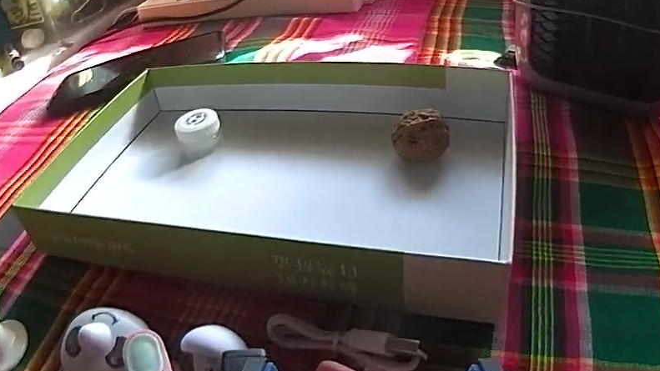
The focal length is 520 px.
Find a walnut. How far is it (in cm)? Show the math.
Location: (420, 136)
Opposite edges: (392, 135), (449, 135)
Size in pixels = 449 - 392 = 57 px
Real size ≈ 2.9 cm
Depth = focal length * real size / size in pixels = 520 * 2.9 / 57 = 26.5 cm
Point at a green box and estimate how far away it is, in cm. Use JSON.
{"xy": [304, 200], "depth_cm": 25.5}
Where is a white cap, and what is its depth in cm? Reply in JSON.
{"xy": [197, 128], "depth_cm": 28.1}
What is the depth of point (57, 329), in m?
0.21
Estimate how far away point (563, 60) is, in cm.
28.6
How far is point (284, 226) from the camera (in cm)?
24.3
